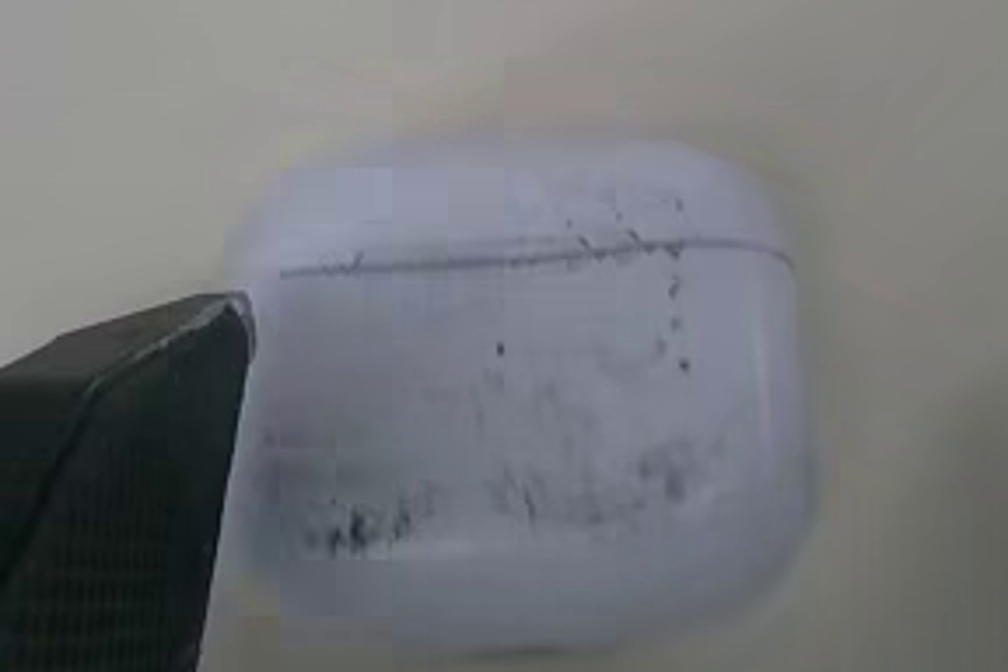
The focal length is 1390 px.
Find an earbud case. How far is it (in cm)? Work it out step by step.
Position in the image: (516, 397)
Endpoints: (523, 141), (523, 649)
Apparent size = 649 - 141 = 508 px
Physical size ≈ 4.0 cm
Distance from the camera = focal length × physical size / apparent size = 1390 × 4.0 / 508 = 10.9 cm
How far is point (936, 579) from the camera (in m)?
0.105
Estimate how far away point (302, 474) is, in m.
0.101
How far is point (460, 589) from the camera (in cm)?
9.9
